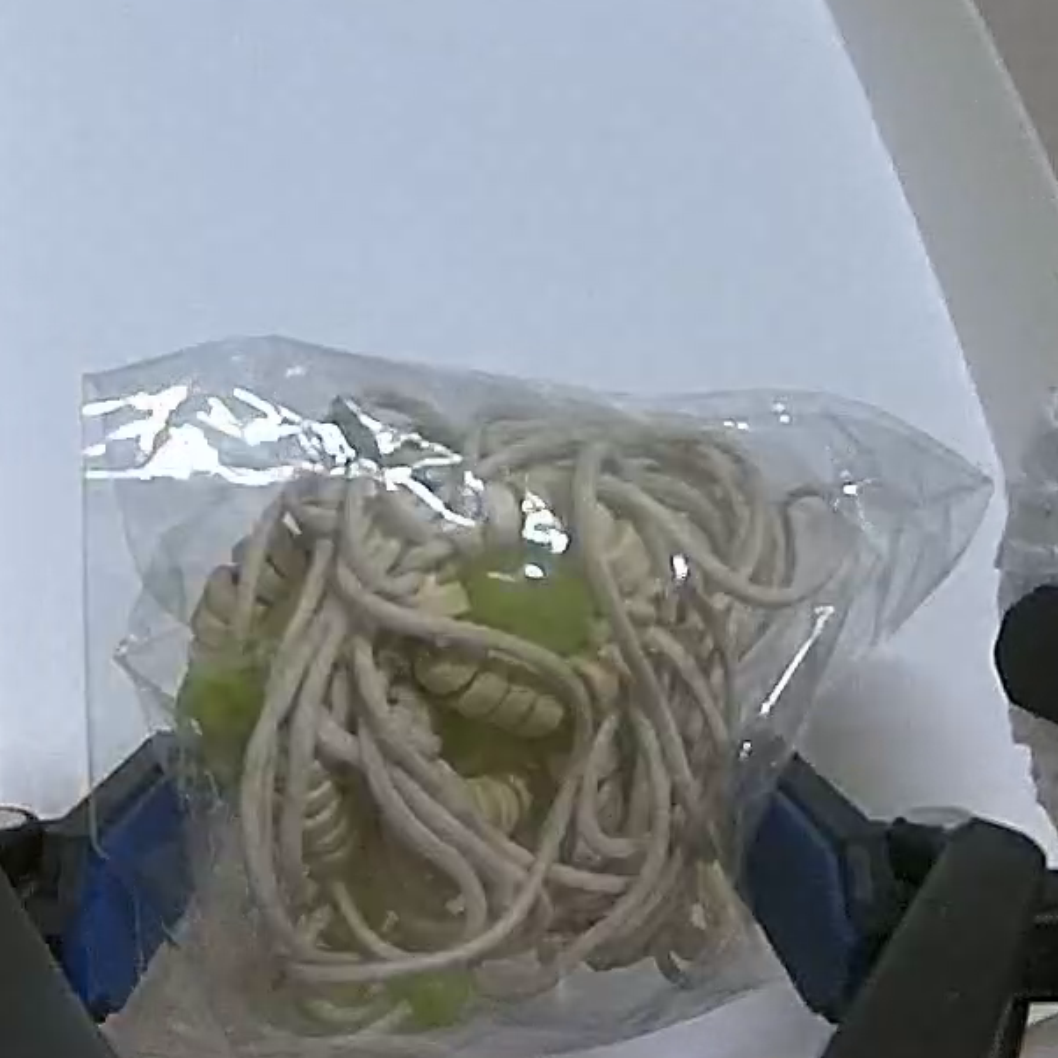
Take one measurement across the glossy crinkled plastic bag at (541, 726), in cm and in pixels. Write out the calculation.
Actual size ≈ 7.3 cm
Edge pixels: (534, 386), (549, 1048)
Apparent size = √((549 - 534)² + (1048 - 386)²) = 662 px
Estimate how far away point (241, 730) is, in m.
0.127
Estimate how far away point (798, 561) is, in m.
0.143
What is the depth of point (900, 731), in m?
0.295
